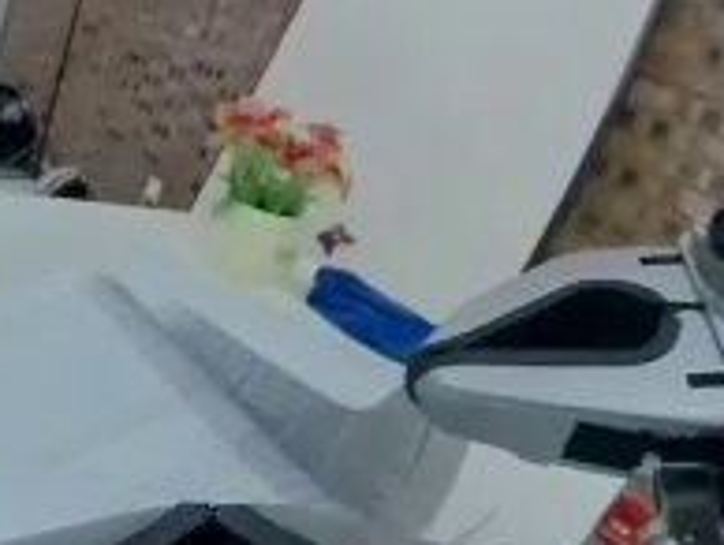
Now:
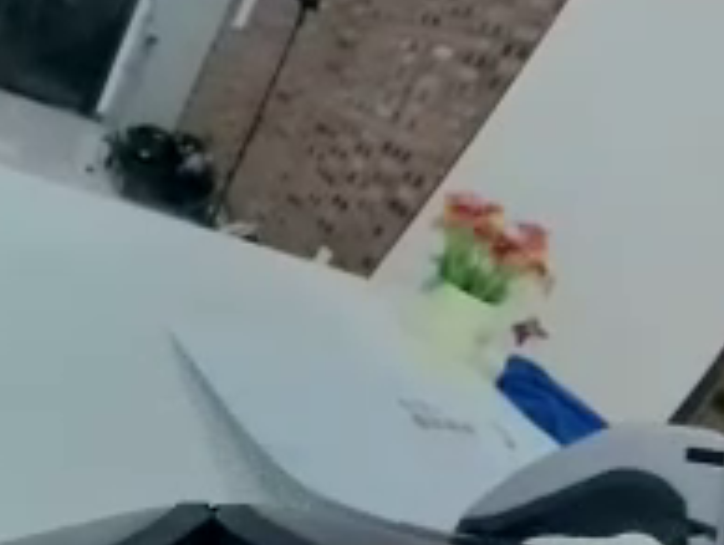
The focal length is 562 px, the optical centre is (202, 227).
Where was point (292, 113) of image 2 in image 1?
[102, 46]
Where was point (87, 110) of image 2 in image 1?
out of view
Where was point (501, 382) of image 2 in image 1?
[313, 299]
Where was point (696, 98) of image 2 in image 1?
out of view
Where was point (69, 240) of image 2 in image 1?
out of view
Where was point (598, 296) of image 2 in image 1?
[408, 193]
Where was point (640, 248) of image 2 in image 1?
[454, 132]
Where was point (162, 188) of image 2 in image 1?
out of view
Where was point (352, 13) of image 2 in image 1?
out of view
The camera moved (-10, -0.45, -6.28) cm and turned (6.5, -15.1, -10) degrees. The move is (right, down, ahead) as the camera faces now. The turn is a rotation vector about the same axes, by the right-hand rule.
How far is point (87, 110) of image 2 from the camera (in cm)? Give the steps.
Match in image 1: out of view, so can't triangulate
Depth ≈ 529.1 cm
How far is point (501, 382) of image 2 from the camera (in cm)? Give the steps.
Match in image 1: (313, 299)
Lens distortion: too large to triangulate
Depth ≈ 60.1 cm
